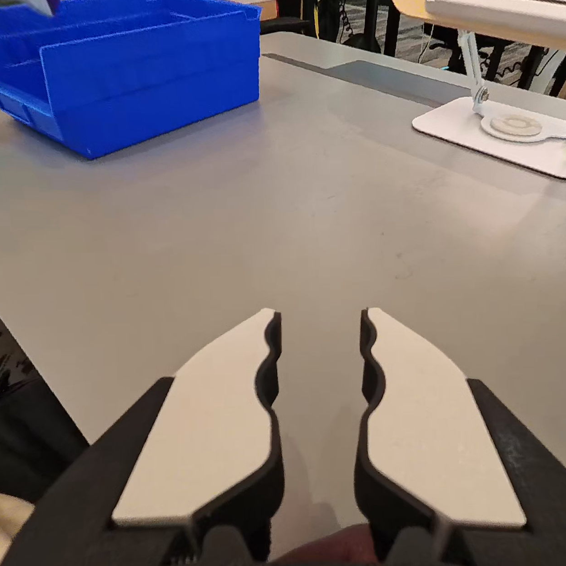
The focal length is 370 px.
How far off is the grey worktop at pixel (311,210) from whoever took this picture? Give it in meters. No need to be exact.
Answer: 0.36 meters
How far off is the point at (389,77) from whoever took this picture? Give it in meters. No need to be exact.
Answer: 0.67 meters
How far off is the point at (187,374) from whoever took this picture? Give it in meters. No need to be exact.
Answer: 0.09 meters
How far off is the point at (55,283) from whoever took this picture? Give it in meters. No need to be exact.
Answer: 0.30 meters
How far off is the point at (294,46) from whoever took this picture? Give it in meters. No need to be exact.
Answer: 0.84 meters
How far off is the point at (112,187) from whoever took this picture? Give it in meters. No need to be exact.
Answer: 0.41 meters
